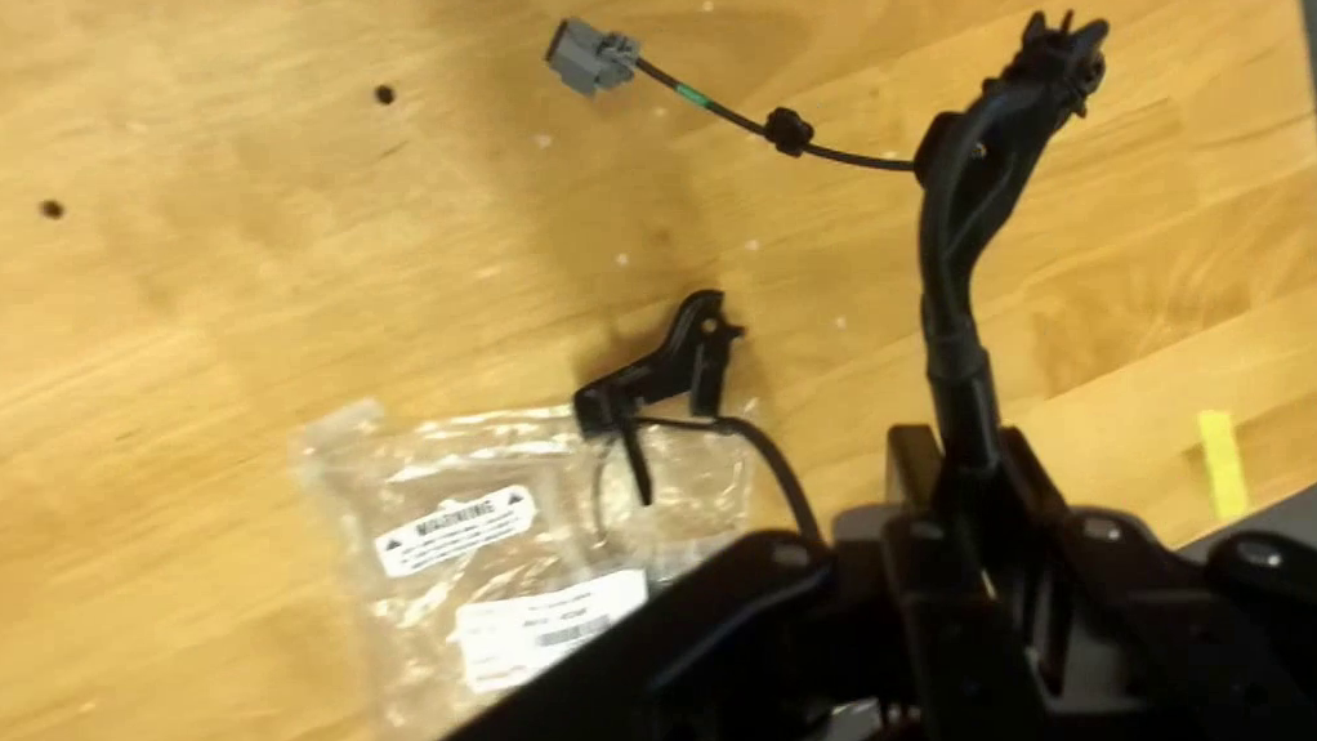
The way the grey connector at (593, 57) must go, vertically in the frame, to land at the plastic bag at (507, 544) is down.
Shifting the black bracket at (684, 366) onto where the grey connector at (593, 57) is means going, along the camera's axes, 4 centimetres left, 15 centimetres up and 5 centimetres back.
